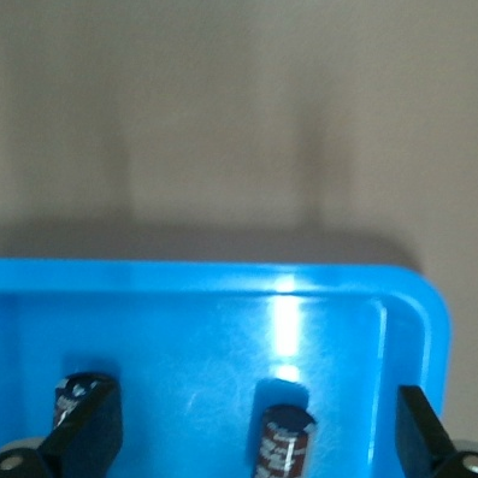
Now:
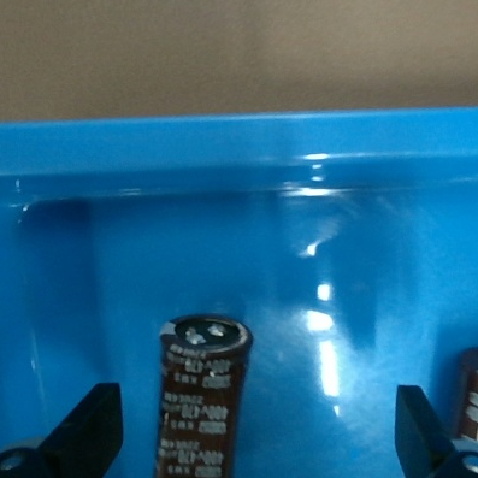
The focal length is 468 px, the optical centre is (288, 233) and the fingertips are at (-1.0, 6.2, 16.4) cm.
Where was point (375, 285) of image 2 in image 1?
[210, 361]
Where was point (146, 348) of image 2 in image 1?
[46, 395]
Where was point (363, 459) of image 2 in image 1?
[202, 477]
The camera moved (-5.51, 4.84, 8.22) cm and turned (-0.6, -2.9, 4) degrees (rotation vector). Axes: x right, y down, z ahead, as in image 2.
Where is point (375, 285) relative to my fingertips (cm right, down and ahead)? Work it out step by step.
Match in image 1: (210, 361)
Lens distortion: small
With the camera's turn undone = (210, 361) rotated by (0.6, 2.9, -4) degrees = (243, 359)
Disparity in x = 243 - 375 = -132 px
Pixels from centre = 243 - 288 = -45 px
Depth = (focal length * move right - pixels from centre * move ahead) / disparity = (468 * (-5.51) - (-45) * 8.22) / (-132) = (-2578.68 - (-369.9)) / (-132) = -2208.78 / (-132) = 16.7 cm
Right of the camera = (x - centre x) * depth / focal length = (375 - 288) * 16.7 / 468 = 3.1 cm
Down from the camera = (y - centre y) * depth / focal length = (285 - 233) * 16.7 / 468 = 1.9 cm
Offset = (right, down, depth) - fingertips = (3.1, 1.9, 16.7) - (-1.0, 6.2, 16.4) = (4.1, -4.3, 0.3) cm
Between the fingers? no
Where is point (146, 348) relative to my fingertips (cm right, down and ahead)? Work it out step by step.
Match in image 1: (46, 395)
Lens distortion: small
With the camera's turn undone = (46, 395) rotated by (0.6, 2.9, -4) degrees = (87, 401)
Disparity in x = 87 - 146 = -59 px
Pixels from centre = 87 - 288 = -201 px
Depth = (focal length * move right - pixels from centre * move ahead) / disparity = (468 * (-5.51) - (-201) * 8.22) / (-59) = (-2578.68 - (-1652.22)) / (-59) = -926.46 / (-59) = 15.7 cm
Right of the camera = (x - centre x) * depth / focal length = (146 - 288) * 15.7 / 468 = -4.8 cm
Down from the camera = (y - centre y) * depth / focal length = (348 - 233) * 15.7 / 468 = 3.9 cm
Offset = (right, down, depth) - fingertips = (-4.8, 3.9, 15.7) - (-1.0, 6.2, 16.4) = (-3.8, -2.3, -0.7) cm
Between the fingers? no
